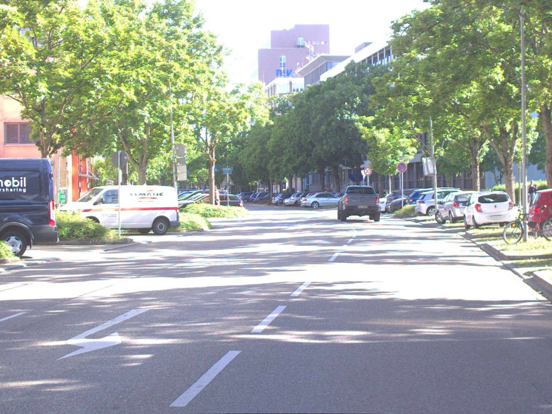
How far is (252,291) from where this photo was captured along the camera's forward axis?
18482 millimetres

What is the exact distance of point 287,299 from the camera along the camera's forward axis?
663 inches

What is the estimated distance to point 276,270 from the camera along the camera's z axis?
23.2m

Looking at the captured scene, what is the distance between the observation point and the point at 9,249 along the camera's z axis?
90.7 feet

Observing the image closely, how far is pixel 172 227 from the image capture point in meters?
47.4

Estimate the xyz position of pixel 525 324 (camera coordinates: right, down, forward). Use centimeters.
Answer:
(292, 137, 1381)

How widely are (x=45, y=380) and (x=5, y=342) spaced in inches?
123

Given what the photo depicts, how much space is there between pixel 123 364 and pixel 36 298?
7985mm

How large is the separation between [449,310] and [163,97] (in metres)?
35.5

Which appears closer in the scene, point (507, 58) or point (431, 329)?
point (431, 329)

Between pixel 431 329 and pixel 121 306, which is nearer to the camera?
pixel 431 329

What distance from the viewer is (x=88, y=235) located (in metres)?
38.1

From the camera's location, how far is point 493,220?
44.8 m

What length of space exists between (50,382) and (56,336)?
11.5 feet

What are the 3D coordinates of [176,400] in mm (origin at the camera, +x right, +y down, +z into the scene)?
(-726, 1394, 8604)

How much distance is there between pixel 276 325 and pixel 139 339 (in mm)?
1749

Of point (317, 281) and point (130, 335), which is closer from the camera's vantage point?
point (130, 335)

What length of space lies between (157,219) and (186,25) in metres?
9.73

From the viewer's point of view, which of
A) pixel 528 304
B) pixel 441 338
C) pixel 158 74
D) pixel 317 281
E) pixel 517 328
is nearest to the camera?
pixel 441 338

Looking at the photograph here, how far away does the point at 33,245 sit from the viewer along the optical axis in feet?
95.9

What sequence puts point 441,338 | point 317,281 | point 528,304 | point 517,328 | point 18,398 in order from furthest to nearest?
1. point 317,281
2. point 528,304
3. point 517,328
4. point 441,338
5. point 18,398

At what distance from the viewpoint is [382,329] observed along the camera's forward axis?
13.2 meters

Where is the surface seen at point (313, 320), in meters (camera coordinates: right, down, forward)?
(0.44, 1.34, 14.10)
